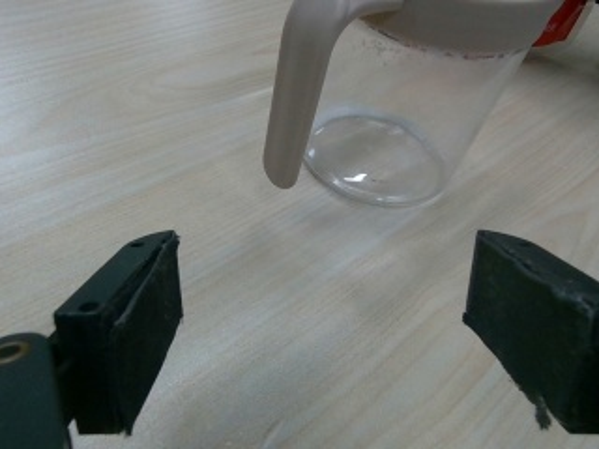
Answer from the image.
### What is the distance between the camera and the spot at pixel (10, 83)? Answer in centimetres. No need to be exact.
The spot at pixel (10, 83) sits about 20 centimetres away.

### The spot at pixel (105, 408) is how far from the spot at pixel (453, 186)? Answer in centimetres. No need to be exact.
About 19 centimetres, straight-line.

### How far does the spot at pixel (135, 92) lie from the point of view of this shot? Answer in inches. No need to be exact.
Looks like 8 inches.

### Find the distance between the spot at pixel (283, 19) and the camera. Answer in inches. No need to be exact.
12 inches.

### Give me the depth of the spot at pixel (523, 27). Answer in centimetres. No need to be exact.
The spot at pixel (523, 27) sits about 12 centimetres away.

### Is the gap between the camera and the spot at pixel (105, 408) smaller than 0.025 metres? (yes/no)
no

